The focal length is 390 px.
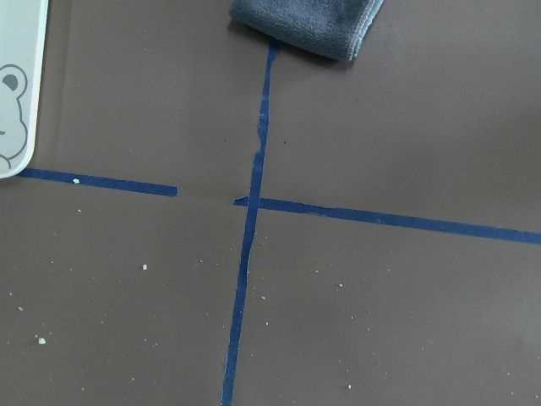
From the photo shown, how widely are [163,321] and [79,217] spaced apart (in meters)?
0.128

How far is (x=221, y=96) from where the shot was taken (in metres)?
0.358

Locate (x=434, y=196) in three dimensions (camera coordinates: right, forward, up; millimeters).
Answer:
(140, 338, 4)

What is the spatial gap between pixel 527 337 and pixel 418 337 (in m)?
0.090

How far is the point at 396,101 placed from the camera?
1.120 ft

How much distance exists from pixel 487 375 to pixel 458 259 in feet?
0.336

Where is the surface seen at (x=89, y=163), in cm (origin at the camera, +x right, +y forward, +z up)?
(-17.3, 37.2, 3.6)

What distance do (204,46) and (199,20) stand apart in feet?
0.079

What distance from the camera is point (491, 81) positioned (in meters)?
0.333

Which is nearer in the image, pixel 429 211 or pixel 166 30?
pixel 429 211

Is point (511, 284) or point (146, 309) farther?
point (146, 309)

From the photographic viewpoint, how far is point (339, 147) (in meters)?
0.346

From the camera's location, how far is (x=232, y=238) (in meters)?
0.357

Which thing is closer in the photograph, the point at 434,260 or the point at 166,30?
the point at 434,260

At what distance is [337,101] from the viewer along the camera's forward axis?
34.7 centimetres

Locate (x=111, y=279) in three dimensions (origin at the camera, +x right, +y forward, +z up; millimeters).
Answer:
(-152, 370, -74)

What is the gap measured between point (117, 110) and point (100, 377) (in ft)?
0.833

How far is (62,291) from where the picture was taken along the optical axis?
37.5 centimetres

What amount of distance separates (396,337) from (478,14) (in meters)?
0.287

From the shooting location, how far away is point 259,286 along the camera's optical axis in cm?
35.4

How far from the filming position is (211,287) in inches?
14.14
